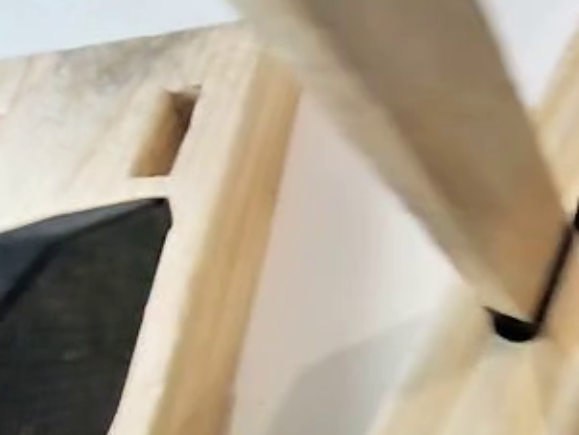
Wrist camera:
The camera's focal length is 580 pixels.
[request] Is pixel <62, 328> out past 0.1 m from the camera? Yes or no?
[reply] No.
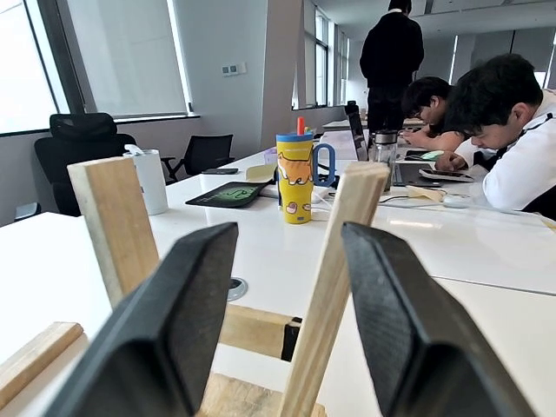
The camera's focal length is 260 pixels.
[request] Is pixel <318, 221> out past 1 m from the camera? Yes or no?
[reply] No.
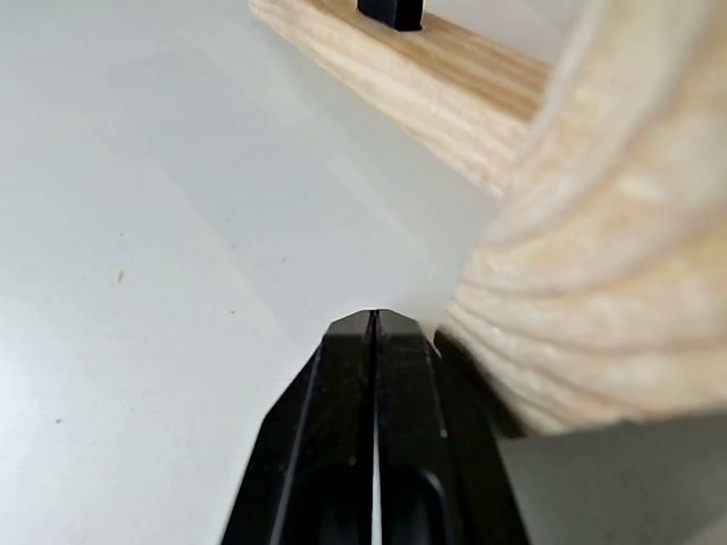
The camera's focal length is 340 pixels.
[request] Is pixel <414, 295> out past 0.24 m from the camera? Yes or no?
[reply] No.
